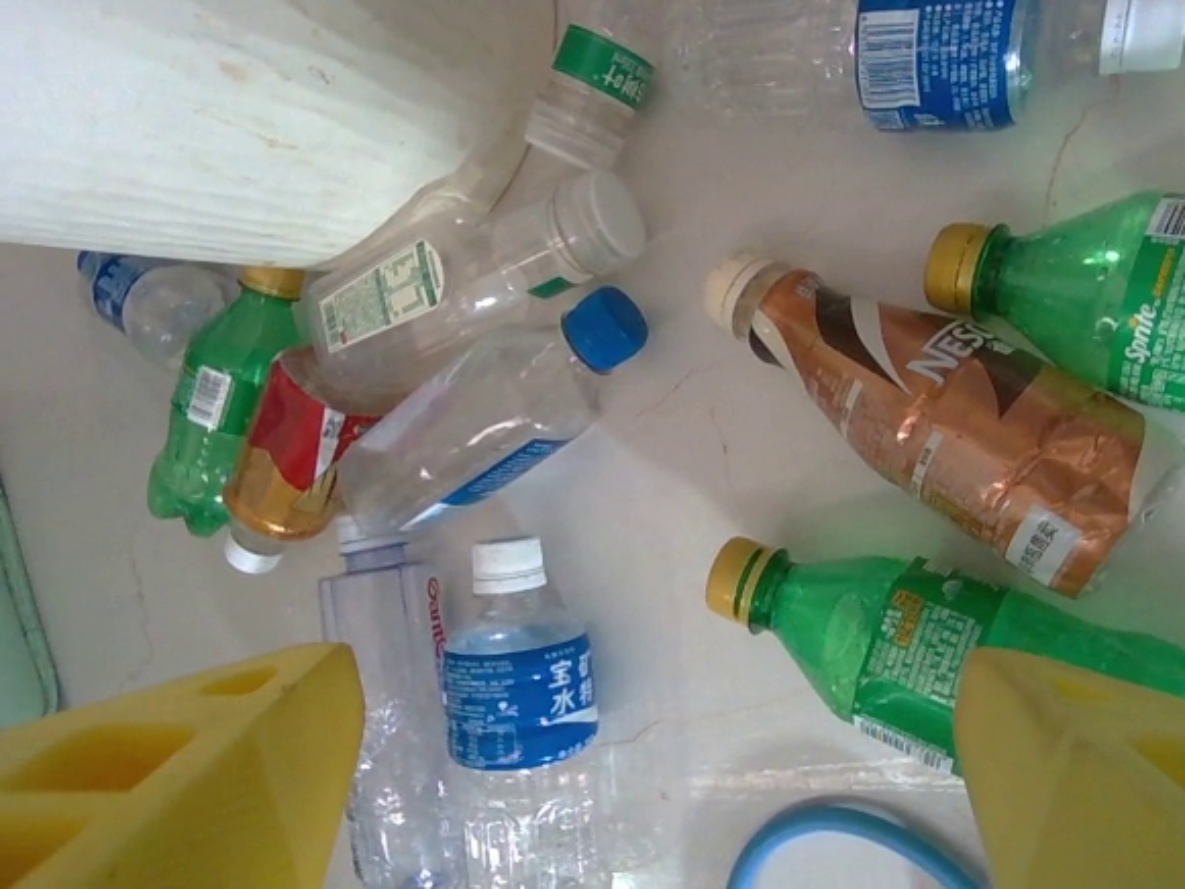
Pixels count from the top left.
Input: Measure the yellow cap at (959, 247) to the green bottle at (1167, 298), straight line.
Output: Straight line: 2.5 inches.
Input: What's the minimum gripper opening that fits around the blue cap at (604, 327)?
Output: The blue cap at (604, 327): about 1.2 inches.
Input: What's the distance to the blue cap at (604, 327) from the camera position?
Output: About 12.4 inches.
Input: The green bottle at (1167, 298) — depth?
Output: 8.1 inches.
